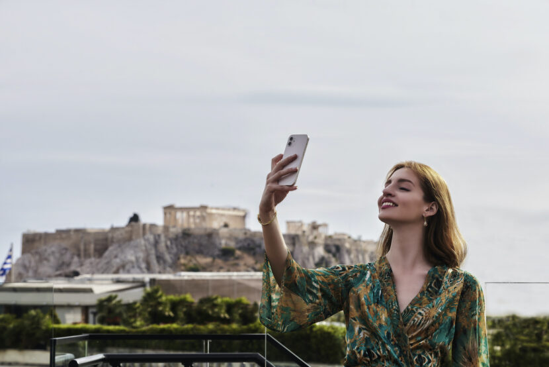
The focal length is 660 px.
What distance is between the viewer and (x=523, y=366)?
4.60 metres

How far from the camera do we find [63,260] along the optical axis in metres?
64.2

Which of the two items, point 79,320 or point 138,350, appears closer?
point 138,350

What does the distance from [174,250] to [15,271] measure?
50.3 feet

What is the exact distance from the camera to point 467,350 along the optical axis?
1.43 m

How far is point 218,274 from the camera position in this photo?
56.0 m

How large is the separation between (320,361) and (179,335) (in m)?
12.7

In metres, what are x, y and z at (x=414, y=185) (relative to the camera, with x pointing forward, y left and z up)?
(1.55, -0.33, -0.01)

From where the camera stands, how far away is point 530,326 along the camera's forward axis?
4.71 meters

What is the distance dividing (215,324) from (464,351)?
27.9m

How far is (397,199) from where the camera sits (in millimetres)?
1526

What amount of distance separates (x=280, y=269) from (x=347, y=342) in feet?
0.70

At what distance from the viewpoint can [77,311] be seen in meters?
34.8

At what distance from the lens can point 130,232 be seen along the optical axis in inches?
2517

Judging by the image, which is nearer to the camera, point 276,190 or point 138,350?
point 276,190

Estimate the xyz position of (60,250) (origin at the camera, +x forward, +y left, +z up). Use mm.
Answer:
(64188, 20763, -6515)

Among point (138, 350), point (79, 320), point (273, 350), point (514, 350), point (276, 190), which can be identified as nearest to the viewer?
point (276, 190)

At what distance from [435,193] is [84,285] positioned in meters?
45.5

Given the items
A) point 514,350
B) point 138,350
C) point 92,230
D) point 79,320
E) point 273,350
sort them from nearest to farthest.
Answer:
point 273,350 → point 138,350 → point 514,350 → point 79,320 → point 92,230

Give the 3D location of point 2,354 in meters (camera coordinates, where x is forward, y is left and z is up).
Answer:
(3.54, 1.45, -0.91)

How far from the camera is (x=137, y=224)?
211 ft

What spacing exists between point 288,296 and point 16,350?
254 centimetres

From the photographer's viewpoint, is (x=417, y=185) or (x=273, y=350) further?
(x=273, y=350)
